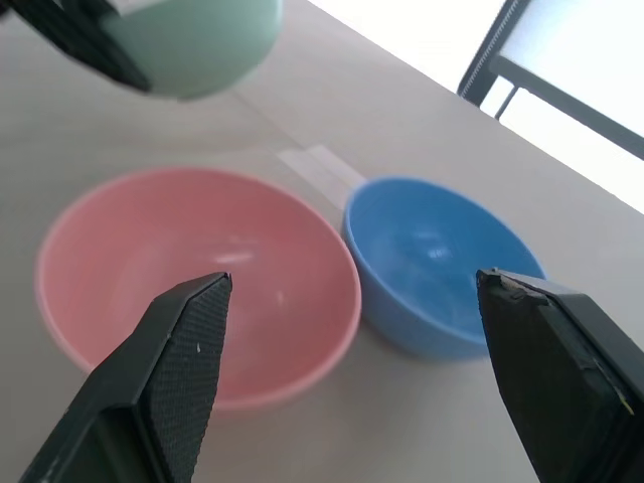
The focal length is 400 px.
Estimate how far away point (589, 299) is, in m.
0.072
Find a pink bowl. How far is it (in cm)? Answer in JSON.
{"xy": [289, 277], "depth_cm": 24.0}
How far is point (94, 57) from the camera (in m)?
0.195
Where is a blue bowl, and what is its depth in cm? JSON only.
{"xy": [419, 240], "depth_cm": 30.5}
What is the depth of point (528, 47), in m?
0.744
